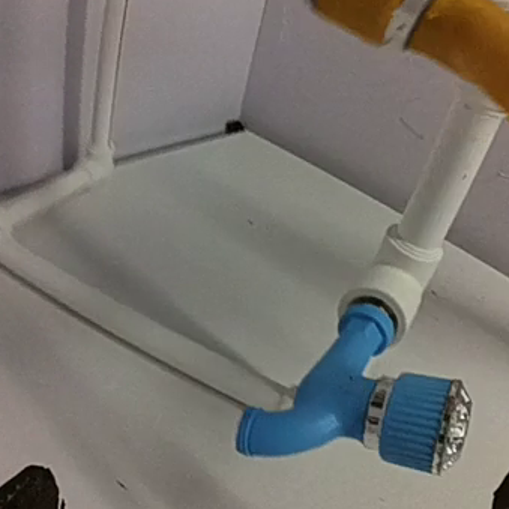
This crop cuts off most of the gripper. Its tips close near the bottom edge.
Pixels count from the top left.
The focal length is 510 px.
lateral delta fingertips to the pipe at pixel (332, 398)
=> Something like 2.0 centimetres right.
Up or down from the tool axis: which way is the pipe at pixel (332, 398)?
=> Go down.
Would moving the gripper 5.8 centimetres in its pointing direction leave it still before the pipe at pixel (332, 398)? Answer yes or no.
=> Yes
